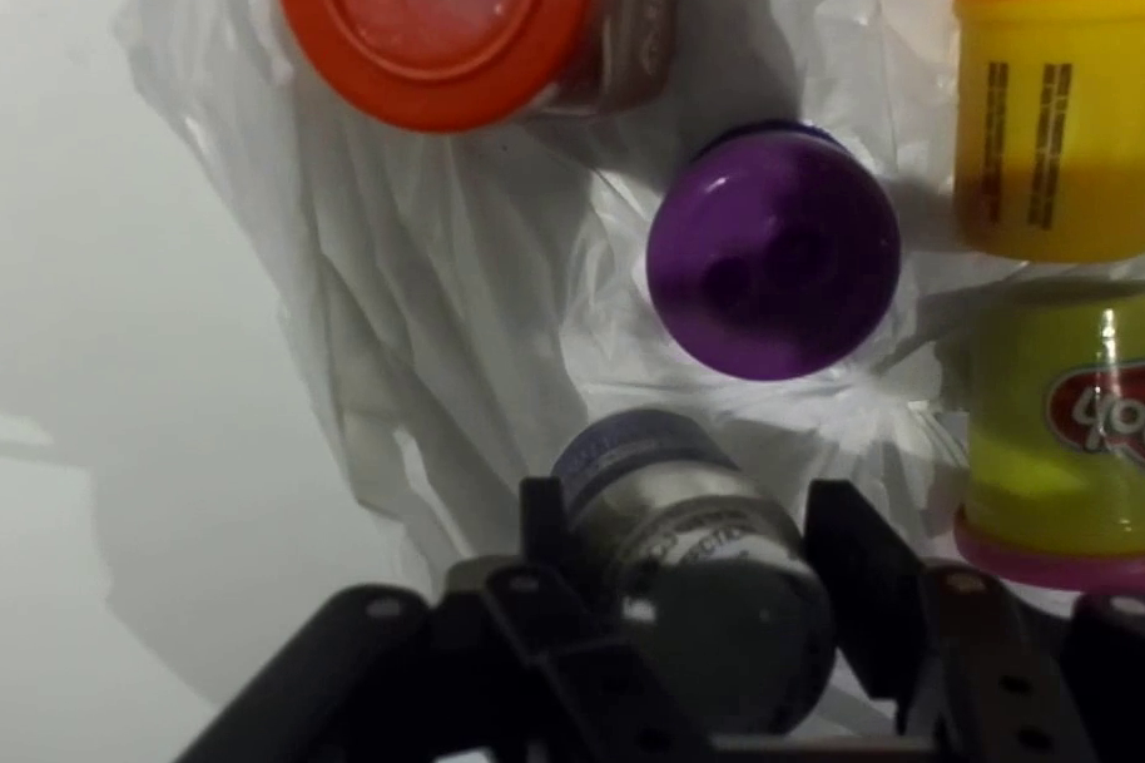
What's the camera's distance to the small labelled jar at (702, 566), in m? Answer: It's 0.136 m away.
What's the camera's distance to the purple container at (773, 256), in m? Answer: It's 0.167 m away.
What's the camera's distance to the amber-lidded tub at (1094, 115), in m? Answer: It's 0.159 m away.
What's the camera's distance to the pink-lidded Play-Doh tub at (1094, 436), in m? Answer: It's 0.183 m away.
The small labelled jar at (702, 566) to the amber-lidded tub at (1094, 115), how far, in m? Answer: 0.106 m
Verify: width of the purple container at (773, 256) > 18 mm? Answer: Yes.
